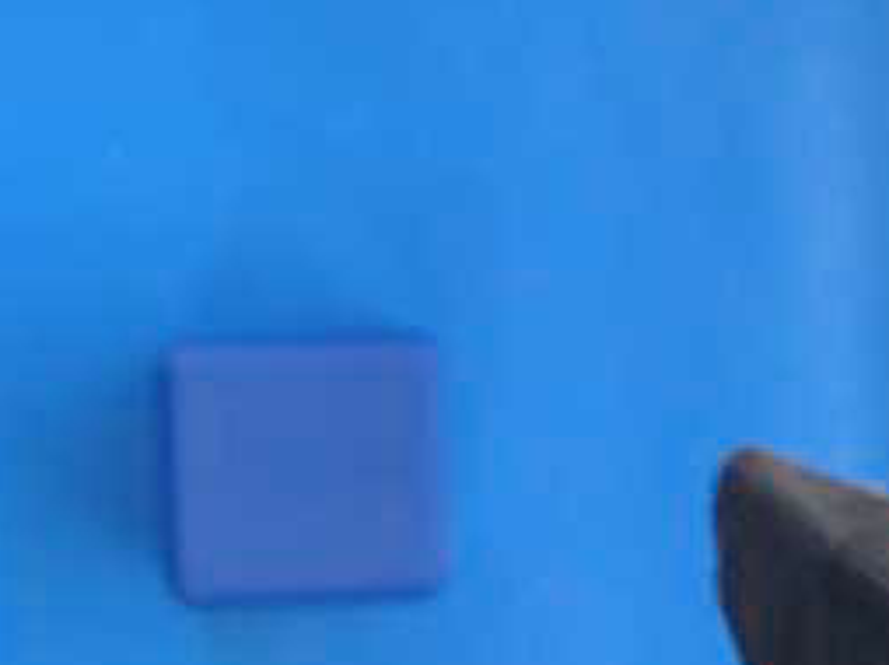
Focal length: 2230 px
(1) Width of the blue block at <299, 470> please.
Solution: 3.8 cm
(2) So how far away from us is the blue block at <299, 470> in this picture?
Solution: 30.9 cm
